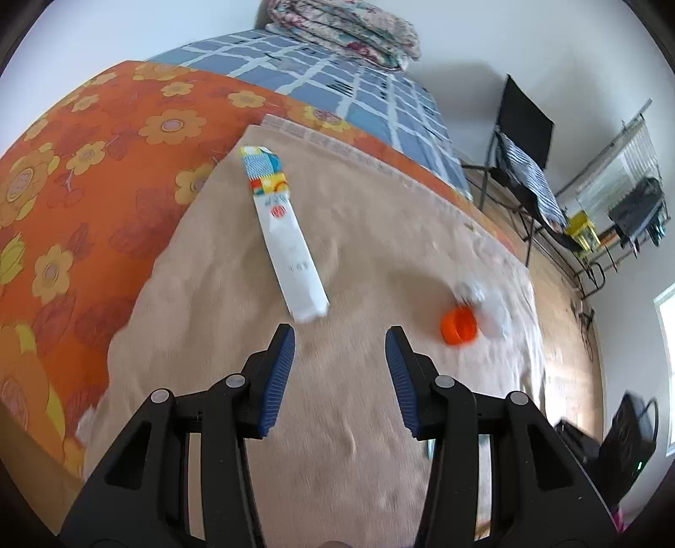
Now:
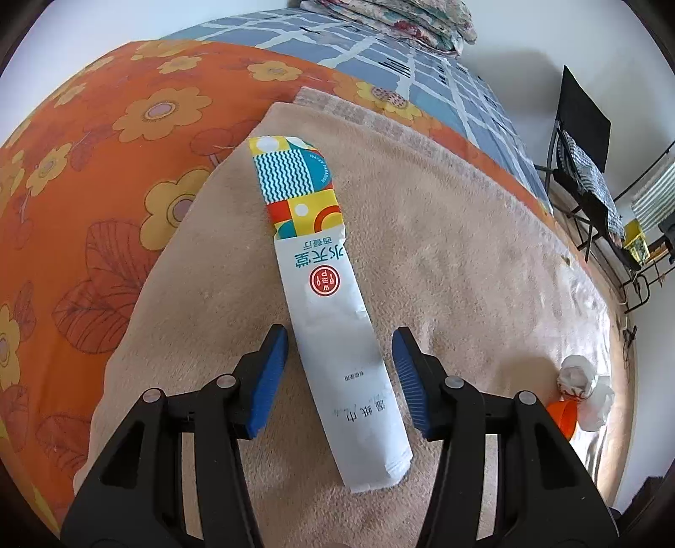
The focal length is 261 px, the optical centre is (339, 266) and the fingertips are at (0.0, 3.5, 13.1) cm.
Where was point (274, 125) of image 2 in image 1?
[250, 139]
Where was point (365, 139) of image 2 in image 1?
[304, 147]
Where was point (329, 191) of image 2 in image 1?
[281, 174]
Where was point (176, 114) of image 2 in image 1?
[184, 129]
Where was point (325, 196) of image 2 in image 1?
[279, 177]
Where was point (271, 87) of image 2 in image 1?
[245, 112]
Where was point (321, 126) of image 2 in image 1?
[278, 139]
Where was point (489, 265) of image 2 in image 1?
[383, 218]
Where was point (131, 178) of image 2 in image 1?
[162, 167]
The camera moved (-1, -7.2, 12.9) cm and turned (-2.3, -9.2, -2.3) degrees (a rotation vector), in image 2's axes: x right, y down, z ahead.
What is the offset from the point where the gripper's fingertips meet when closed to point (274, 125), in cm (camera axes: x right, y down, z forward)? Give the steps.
Same point in image 1: (250, 139)
Lens distortion: too large to triangulate
Depth by eye ~ 18.1 cm
Right of the camera ~ -5.1 cm
Down from the camera ~ -11.2 cm
Offset = (right, down, depth) - fingertips = (-5.1, -11.2, 18.1) - (0.0, 3.5, 13.1) = (-5.1, -14.7, 5.0) cm
Between the fingers? no
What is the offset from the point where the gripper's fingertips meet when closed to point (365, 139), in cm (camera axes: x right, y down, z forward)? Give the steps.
Same point in image 1: (304, 147)
Lens distortion: too large to triangulate
Depth by eye ~ 20.2 cm
Right of the camera ~ 2.3 cm
Down from the camera ~ -10.8 cm
Offset = (right, down, depth) - fingertips = (2.3, -10.8, 20.2) - (0.0, 3.5, 13.1) = (2.3, -14.3, 7.1) cm
Between the fingers? no
